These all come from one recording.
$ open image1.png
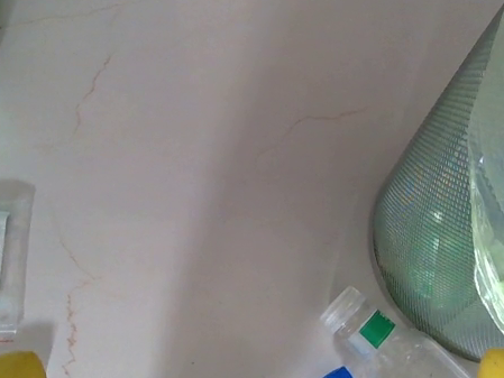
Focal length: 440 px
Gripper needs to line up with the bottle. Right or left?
right
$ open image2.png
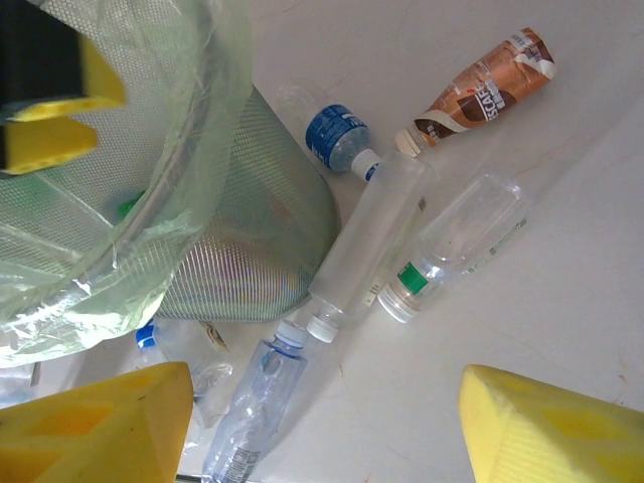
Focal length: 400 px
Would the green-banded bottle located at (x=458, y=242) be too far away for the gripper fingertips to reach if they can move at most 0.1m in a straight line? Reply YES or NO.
YES
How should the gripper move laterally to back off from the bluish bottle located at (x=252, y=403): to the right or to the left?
right
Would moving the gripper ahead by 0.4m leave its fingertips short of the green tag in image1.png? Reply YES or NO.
NO
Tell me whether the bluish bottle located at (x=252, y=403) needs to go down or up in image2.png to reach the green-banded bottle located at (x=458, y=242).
up
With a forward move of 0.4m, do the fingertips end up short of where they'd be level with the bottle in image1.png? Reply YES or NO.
NO
